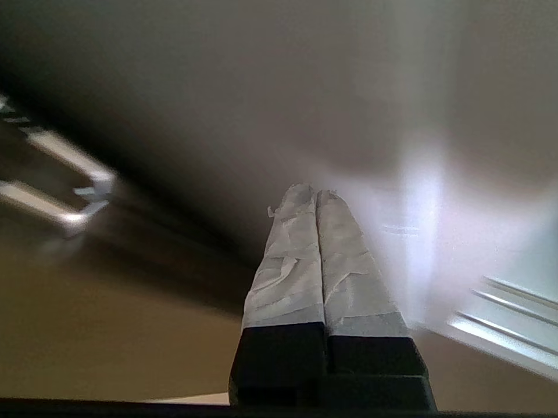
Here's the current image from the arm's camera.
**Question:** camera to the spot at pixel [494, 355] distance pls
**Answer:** around 60.3 centimeters

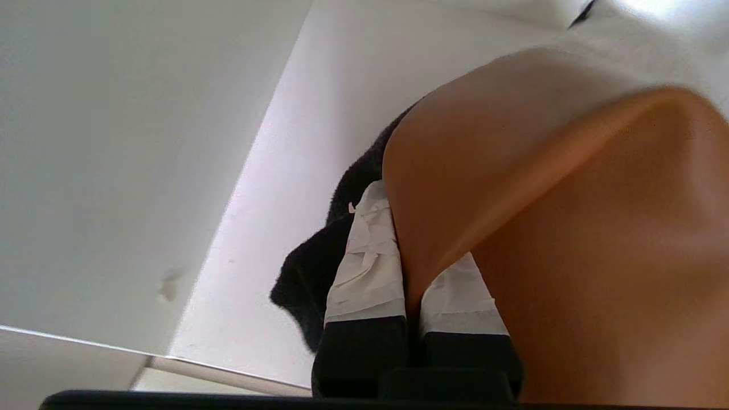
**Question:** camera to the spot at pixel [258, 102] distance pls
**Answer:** around 33.0 centimeters

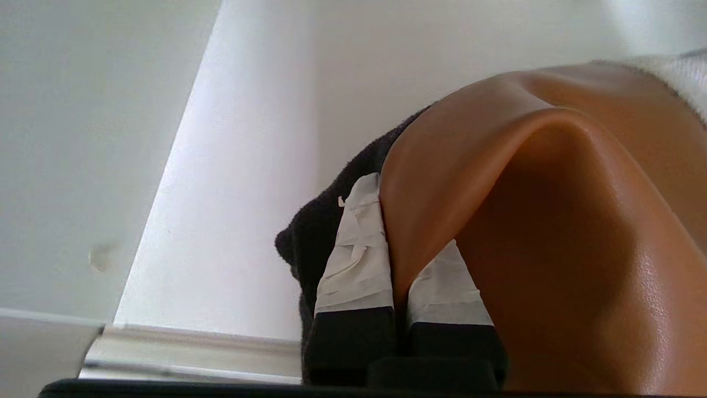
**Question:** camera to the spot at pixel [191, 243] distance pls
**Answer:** around 31.4 centimeters

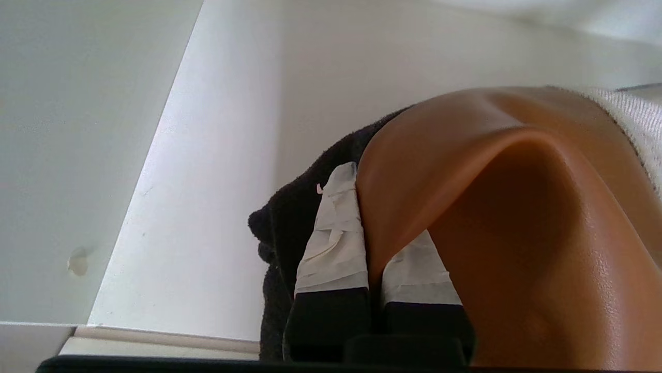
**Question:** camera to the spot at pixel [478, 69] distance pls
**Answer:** around 42.9 centimeters

